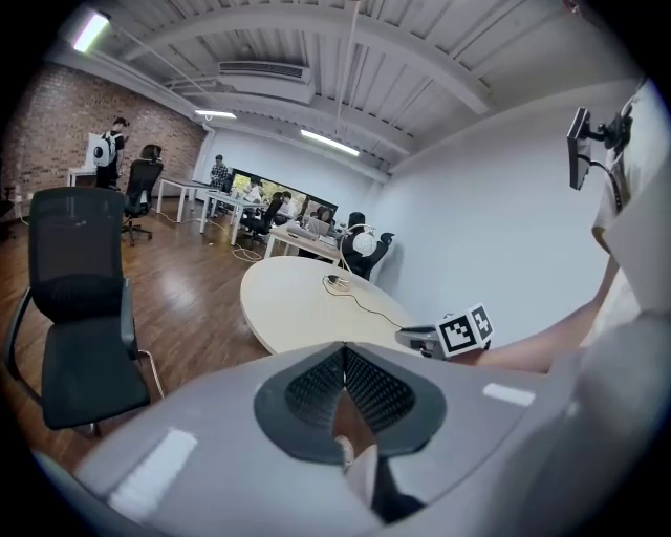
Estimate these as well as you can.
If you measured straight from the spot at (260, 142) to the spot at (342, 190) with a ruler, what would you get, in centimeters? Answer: I get 269cm.
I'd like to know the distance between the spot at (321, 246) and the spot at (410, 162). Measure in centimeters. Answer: They're about 233cm apart.
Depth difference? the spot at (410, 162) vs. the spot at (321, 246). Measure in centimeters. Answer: 77cm.
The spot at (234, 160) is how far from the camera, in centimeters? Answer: 354cm, roughly.
